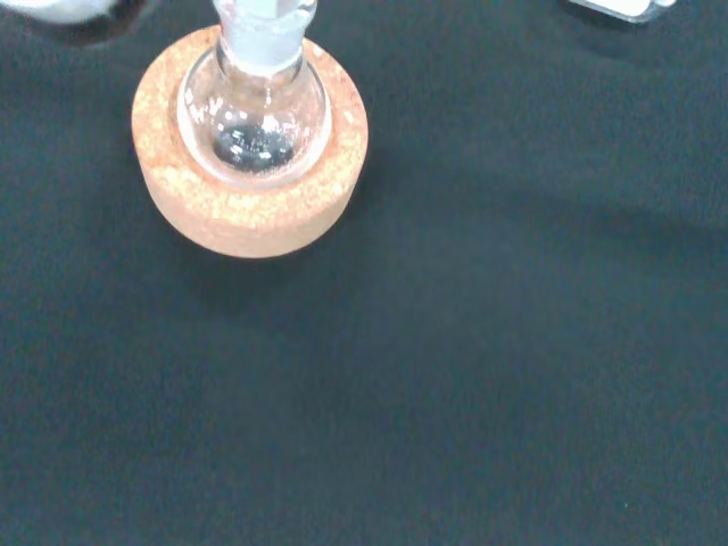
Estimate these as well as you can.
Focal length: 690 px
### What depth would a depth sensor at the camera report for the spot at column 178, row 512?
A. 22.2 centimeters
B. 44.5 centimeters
A

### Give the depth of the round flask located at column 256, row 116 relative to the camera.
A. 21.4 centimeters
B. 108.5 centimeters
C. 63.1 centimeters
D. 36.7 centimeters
A

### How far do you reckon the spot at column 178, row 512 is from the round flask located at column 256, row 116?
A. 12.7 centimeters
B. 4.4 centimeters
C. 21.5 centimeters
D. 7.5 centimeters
A

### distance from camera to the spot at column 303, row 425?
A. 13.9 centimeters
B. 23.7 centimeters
B

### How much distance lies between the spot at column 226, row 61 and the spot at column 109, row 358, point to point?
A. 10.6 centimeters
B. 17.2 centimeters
A

